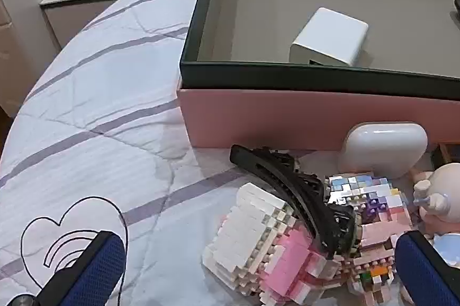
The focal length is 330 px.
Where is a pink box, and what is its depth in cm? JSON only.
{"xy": [371, 115], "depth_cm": 15.0}
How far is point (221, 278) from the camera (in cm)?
12.8
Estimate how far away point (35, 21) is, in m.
0.800
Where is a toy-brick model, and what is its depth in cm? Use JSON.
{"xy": [265, 252], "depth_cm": 11.9}
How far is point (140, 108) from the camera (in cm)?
18.9
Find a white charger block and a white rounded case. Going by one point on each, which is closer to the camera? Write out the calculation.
White charger block: at (331, 38), depth ≈ 19.5 cm
White rounded case: at (387, 144), depth ≈ 14.3 cm
Depths: 14.3 < 19.5
Answer: white rounded case
